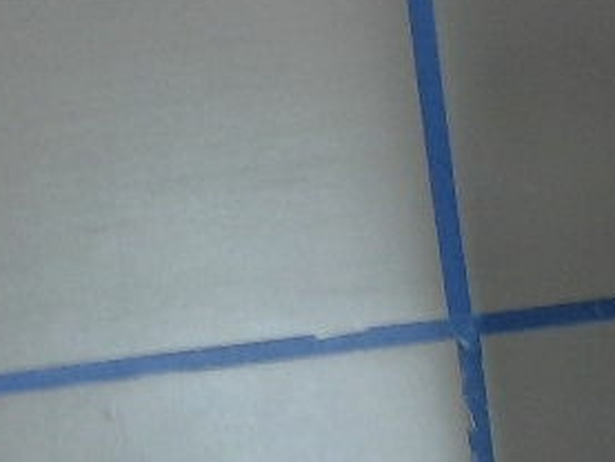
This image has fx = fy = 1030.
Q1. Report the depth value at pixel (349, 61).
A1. 44.6 cm

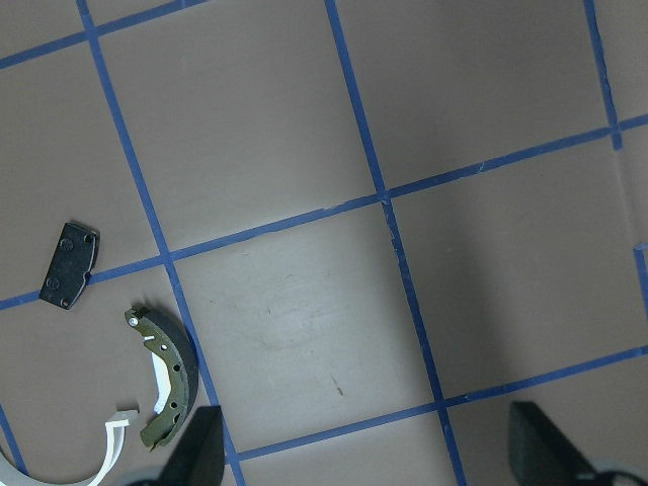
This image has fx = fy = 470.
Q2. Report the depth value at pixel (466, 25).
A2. 46.5 cm

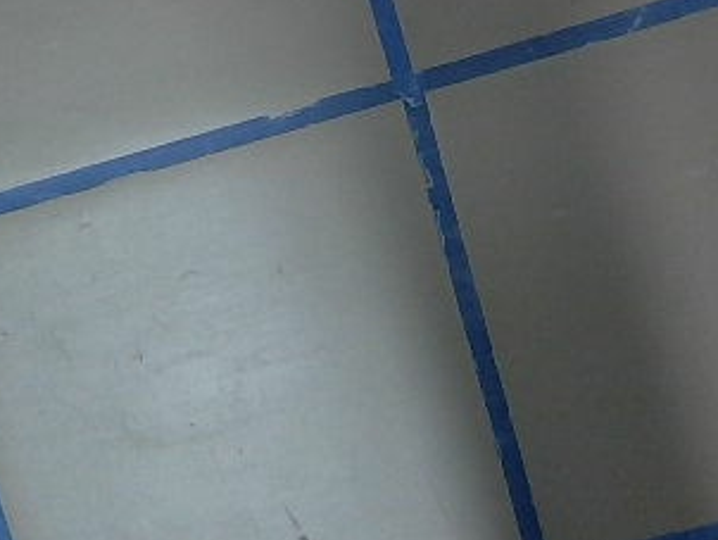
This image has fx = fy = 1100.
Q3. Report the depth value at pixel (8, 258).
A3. 49.3 cm

